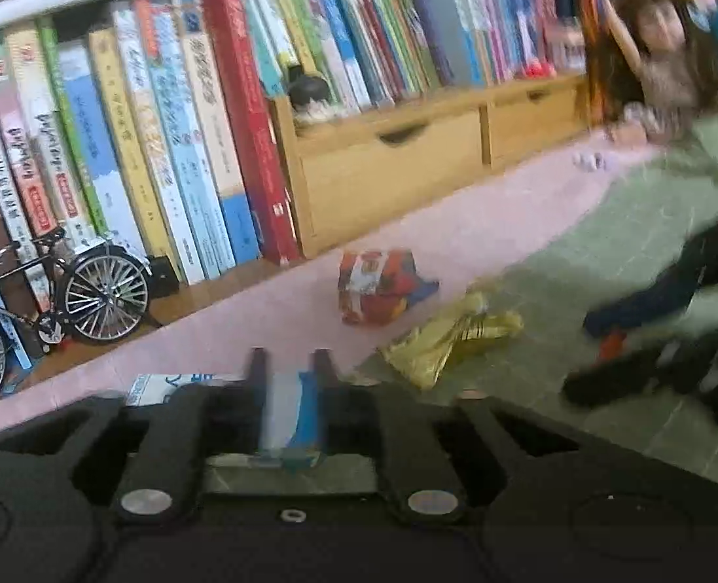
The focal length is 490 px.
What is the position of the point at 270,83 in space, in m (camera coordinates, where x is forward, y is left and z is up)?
(0.370, 0.069, 0.168)

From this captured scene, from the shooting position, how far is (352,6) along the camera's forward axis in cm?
42.6

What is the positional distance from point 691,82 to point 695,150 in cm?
12.9

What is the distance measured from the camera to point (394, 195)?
441mm

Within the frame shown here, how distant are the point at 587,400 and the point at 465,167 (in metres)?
0.355

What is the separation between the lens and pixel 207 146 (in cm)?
35.1

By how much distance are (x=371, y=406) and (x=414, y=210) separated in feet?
1.140

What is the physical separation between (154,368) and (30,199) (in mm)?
144

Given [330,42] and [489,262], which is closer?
[489,262]

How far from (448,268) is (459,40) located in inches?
11.27

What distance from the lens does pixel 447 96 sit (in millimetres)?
473

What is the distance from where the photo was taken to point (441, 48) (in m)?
0.489

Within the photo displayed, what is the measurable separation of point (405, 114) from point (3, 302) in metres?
0.362

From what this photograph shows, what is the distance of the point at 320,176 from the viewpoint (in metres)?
0.386

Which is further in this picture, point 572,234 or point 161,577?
point 572,234

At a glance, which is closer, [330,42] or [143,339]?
[143,339]

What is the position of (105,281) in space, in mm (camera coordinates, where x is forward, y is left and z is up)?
(304, 171, 4)

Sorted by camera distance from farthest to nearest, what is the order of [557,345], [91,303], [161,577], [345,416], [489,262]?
[489,262], [91,303], [557,345], [345,416], [161,577]

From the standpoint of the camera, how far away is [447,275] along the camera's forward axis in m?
0.331

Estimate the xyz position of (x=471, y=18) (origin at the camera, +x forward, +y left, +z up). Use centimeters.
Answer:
(45.7, -12.8, 28.3)

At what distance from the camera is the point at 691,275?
183 mm

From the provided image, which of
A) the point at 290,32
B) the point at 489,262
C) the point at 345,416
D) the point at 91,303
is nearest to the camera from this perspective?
the point at 345,416

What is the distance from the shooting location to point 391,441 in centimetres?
8.1
